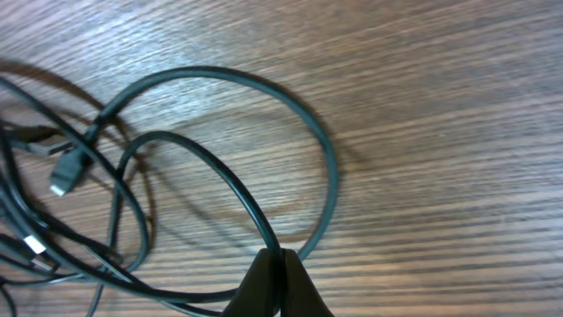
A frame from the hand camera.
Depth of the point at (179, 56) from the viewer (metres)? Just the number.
0.113
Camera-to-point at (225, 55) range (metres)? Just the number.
0.108
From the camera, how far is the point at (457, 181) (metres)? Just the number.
0.104
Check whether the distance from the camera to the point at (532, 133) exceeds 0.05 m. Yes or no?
Yes
